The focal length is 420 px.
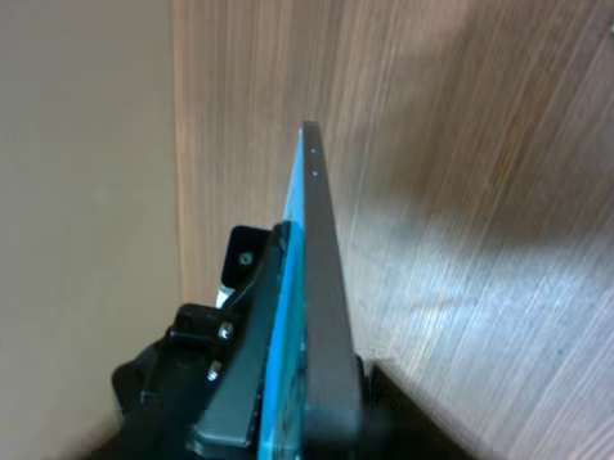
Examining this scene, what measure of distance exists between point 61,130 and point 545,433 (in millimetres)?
521

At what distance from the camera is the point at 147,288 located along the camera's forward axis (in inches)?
24.13

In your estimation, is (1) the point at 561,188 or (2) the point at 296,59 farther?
(2) the point at 296,59

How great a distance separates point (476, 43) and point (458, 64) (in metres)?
0.02

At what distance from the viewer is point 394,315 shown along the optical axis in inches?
15.48

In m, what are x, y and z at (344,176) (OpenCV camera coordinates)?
(0.033, -0.048, 0.376)

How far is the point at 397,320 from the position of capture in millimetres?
393

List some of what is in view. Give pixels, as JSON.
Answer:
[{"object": "phone", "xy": [321, 267]}]

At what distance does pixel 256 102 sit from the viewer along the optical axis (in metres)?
0.42

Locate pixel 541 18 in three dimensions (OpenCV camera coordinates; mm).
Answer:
(133, -120, 242)

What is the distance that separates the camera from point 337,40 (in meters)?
0.33

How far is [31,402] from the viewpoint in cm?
54.2

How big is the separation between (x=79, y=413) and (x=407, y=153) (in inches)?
24.34

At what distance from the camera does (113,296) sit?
1.874ft

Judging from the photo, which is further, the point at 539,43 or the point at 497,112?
the point at 497,112

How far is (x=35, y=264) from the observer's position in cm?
46.3

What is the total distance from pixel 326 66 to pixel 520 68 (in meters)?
0.15

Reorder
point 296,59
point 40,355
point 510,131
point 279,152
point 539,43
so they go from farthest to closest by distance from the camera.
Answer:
point 40,355 > point 279,152 > point 296,59 > point 510,131 > point 539,43
